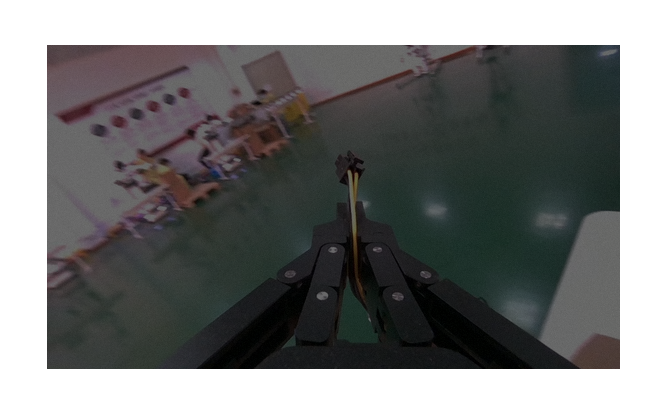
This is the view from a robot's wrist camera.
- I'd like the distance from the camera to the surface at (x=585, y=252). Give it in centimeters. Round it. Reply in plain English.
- About 74 centimetres from the camera.
